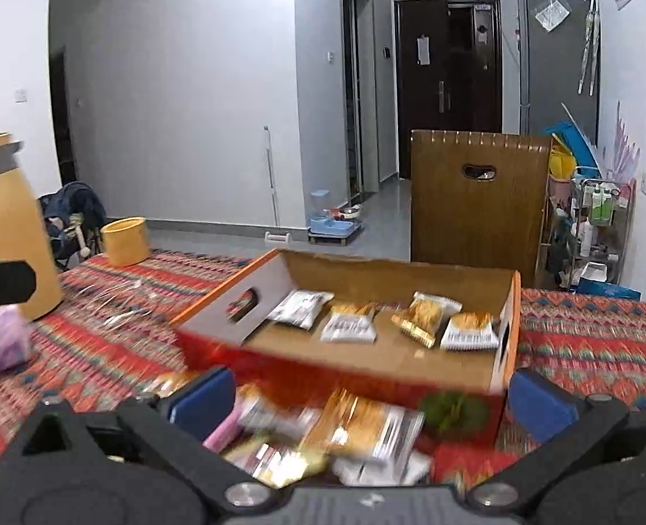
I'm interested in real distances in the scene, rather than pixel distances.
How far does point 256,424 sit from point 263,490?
282 millimetres

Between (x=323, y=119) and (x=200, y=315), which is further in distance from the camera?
(x=323, y=119)

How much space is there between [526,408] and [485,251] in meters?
1.09

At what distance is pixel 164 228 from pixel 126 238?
10.122ft

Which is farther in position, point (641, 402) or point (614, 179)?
point (614, 179)

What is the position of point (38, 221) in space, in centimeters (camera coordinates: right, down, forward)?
(-50.0, -7.2, 61.2)

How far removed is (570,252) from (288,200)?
195.7cm

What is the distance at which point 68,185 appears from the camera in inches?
88.10

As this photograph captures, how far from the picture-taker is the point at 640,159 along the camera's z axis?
143.0cm

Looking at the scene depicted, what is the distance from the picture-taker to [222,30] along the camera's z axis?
2745 mm

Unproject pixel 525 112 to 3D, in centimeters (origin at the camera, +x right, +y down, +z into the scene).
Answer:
(139.2, -107.1, 257.7)

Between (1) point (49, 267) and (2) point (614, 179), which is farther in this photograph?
(2) point (614, 179)

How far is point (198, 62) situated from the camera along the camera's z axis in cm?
292.6

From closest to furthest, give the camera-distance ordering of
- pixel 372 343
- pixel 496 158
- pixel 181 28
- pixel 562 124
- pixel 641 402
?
pixel 641 402 < pixel 372 343 < pixel 496 158 < pixel 562 124 < pixel 181 28

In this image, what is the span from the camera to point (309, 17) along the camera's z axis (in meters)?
2.69

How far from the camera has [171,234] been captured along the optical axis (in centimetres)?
348.9

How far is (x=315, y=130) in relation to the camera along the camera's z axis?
304.7 cm

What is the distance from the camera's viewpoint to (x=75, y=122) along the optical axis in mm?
3823

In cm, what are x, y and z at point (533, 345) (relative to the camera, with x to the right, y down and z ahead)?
(24.4, 9.7, 44.3)

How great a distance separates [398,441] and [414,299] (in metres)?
0.23

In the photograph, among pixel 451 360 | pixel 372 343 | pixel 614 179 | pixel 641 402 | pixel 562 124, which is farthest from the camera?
pixel 562 124

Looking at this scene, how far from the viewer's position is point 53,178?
8.138ft

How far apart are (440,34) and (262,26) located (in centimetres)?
221.6
